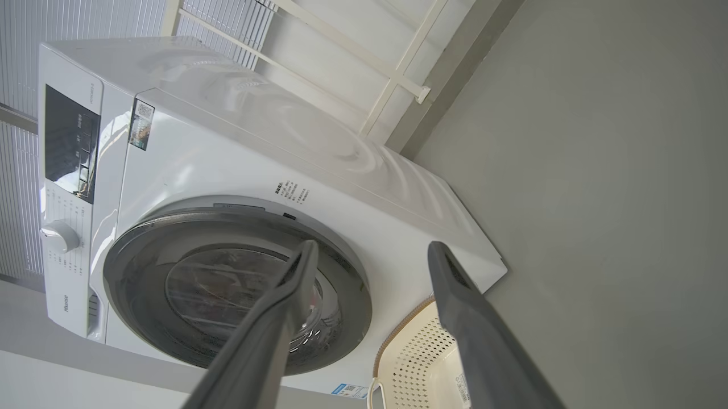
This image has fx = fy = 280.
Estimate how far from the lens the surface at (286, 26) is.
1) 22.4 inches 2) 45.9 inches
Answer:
2
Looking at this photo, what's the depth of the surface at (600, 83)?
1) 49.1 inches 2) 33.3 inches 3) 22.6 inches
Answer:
3
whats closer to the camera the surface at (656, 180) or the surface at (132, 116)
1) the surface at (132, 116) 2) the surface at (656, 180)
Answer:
1
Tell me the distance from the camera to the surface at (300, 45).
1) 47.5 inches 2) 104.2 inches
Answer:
1
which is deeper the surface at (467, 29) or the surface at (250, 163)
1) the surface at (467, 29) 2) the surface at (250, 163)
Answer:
1
